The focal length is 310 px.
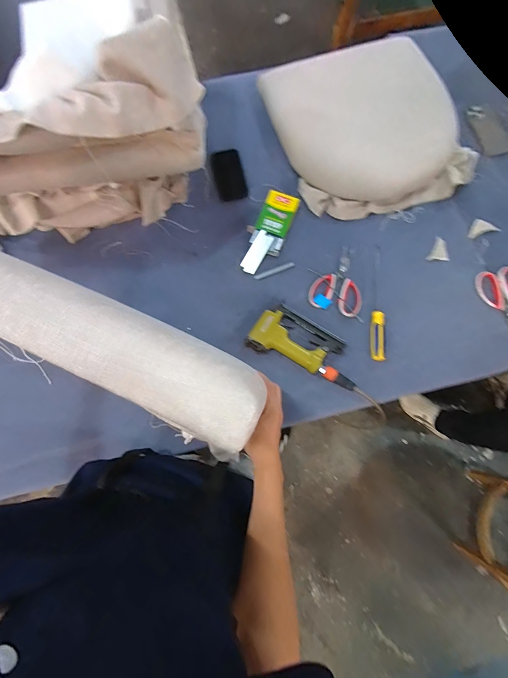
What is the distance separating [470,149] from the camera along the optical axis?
2.679ft

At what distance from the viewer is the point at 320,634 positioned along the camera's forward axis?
1217 millimetres

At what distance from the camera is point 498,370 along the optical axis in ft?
2.382

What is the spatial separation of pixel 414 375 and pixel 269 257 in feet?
1.417

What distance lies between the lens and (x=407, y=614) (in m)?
1.295

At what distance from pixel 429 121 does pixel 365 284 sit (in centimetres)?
43.7

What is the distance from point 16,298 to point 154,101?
351 mm

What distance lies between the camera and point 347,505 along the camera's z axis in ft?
4.345

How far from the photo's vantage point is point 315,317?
2.440 ft

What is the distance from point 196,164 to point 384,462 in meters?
1.360

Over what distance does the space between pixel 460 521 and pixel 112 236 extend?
1737 mm

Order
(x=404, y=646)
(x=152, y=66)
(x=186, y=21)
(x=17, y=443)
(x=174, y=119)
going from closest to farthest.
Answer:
(x=152, y=66) → (x=174, y=119) → (x=17, y=443) → (x=404, y=646) → (x=186, y=21)

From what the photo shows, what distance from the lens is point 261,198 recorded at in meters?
0.820

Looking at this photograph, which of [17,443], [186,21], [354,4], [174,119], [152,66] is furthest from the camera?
[186,21]

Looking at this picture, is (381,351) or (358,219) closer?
(381,351)

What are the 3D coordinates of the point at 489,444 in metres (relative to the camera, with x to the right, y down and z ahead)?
(0.855, 0.384, 1.141)

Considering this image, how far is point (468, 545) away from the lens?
3.998ft

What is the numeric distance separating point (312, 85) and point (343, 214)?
36.1 cm

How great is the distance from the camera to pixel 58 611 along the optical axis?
0.595 ft

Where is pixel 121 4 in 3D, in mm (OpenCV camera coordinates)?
(-173, -435, 409)

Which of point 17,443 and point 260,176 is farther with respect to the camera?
point 260,176

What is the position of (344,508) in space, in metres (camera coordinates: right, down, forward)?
(0.384, 0.713, 1.326)

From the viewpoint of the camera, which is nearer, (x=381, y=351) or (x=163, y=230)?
(x=381, y=351)
